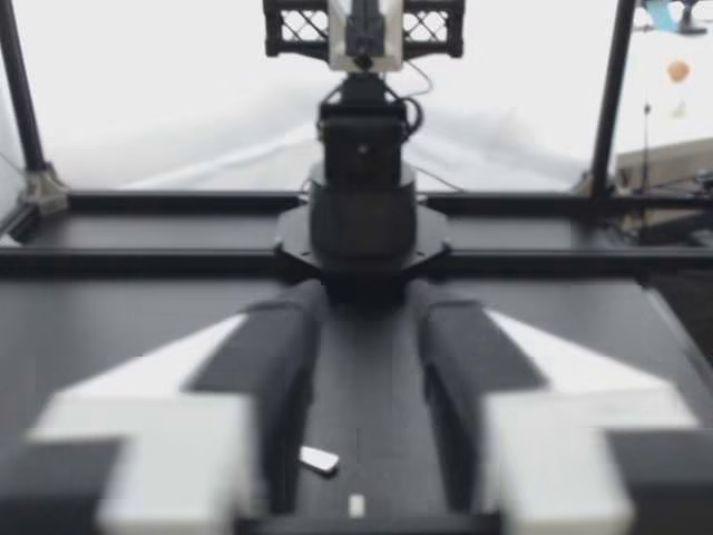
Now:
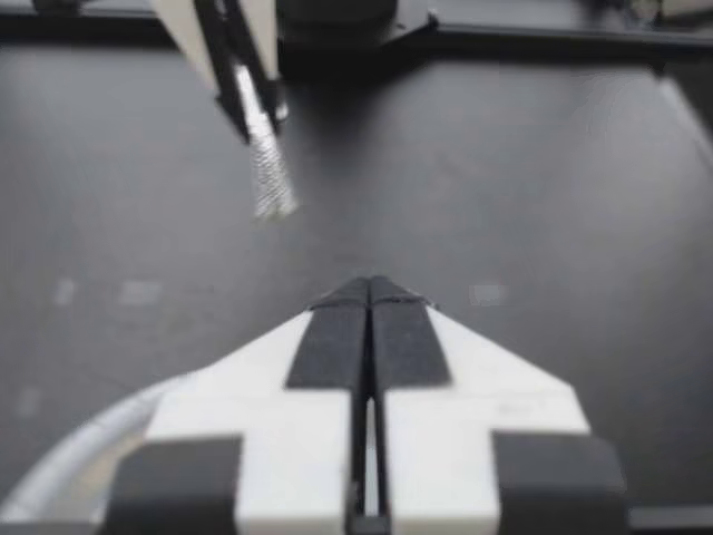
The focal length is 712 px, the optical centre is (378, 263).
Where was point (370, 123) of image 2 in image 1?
[399, 334]
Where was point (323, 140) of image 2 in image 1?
[360, 350]
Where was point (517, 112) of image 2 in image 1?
[524, 320]
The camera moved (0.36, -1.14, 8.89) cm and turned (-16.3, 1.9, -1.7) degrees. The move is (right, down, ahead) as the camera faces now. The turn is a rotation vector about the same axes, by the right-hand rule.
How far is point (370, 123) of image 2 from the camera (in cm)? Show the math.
Match in image 1: (399, 334)
Lens distortion: small
Without the rotation = (399, 334) rotated by (16.3, -1.9, 1.7) degrees = (376, 130)
Parallax in y = 130 - 123 = 7 px, too small to triangulate
Depth: about 53.7 cm
